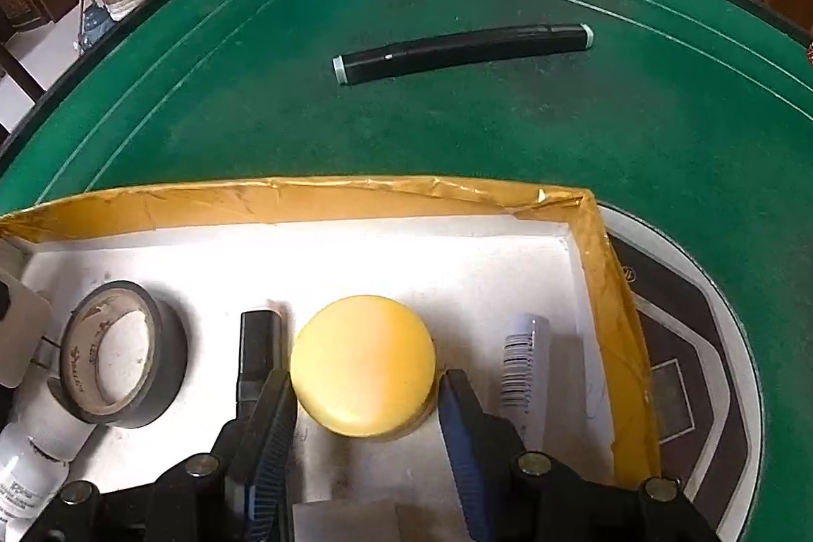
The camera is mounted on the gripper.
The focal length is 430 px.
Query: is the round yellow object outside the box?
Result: No, it's inside the box.
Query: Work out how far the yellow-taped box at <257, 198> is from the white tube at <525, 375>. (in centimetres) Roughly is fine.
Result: About 11cm.
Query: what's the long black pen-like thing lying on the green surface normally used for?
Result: writing or drawing
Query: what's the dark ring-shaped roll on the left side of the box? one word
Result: Tape
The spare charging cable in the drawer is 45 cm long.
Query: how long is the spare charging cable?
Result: The spare charging cable is 45 cm long.
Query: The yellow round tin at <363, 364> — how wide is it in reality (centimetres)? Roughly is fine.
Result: About 4cm.
